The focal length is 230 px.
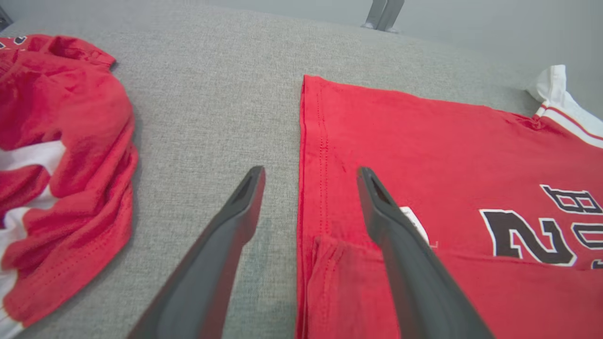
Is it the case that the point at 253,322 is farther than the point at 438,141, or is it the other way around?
the point at 438,141

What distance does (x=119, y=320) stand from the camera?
0.119 metres

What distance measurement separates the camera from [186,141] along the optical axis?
173 millimetres

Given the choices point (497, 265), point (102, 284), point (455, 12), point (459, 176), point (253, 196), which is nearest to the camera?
point (253, 196)

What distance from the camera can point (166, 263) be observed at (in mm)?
133

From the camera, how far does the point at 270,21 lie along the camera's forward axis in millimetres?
279

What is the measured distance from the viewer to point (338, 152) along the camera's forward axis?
183 millimetres

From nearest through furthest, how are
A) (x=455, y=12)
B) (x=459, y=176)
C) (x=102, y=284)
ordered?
1. (x=102, y=284)
2. (x=459, y=176)
3. (x=455, y=12)

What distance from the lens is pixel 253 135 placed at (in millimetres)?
183

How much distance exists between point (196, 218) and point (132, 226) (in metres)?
0.038

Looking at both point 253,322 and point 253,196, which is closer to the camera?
point 253,196

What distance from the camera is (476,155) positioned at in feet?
0.672

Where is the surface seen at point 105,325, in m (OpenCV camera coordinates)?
(-0.104, 0.087, 0.117)

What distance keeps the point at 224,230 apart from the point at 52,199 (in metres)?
0.128

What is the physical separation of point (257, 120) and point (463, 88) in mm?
239

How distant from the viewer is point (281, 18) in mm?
287

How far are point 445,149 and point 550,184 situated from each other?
10.7 centimetres

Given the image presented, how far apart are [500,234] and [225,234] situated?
204 mm

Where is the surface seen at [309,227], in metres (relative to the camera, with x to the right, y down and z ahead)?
(0.006, 0.043, 0.151)

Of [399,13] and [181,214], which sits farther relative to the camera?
[399,13]

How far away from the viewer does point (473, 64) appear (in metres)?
0.300

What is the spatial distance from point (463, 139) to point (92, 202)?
0.288m

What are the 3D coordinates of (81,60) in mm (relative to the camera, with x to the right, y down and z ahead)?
(-182, -84, 183)
